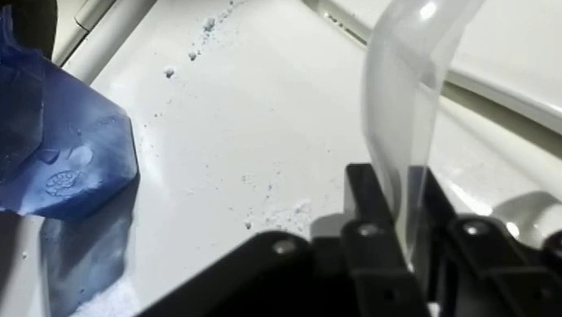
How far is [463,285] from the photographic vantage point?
0.397 ft

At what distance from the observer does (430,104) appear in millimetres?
175

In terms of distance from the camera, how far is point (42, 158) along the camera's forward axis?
28.8 cm

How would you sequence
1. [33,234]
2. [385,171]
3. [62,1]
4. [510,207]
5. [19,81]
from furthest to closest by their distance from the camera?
[62,1]
[33,234]
[19,81]
[510,207]
[385,171]

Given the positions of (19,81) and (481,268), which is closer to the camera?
(481,268)

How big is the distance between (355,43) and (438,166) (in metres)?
0.084

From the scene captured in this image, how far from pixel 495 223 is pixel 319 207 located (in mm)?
121

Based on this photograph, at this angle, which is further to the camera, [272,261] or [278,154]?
[278,154]

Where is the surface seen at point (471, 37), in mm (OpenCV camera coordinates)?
(84, -53, 260)

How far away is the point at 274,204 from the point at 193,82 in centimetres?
10.5

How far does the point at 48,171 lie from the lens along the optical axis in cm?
29.7

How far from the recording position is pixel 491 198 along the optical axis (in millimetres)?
207

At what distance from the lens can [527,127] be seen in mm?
240

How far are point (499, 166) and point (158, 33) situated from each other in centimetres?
23.7

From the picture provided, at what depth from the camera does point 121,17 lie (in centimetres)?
40.5

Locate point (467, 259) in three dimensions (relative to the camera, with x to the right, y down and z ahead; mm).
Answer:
(37, 20, 118)

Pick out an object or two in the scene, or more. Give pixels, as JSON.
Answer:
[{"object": "clear handle", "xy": [411, 63]}]

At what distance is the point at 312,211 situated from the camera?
24.8 cm
